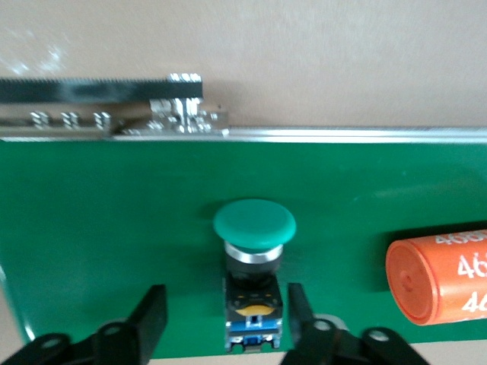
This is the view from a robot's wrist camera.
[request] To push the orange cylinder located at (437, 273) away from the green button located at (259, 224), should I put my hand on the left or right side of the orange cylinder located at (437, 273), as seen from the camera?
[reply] left
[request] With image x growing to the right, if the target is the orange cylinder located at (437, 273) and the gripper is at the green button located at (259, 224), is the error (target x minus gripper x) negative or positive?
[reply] positive
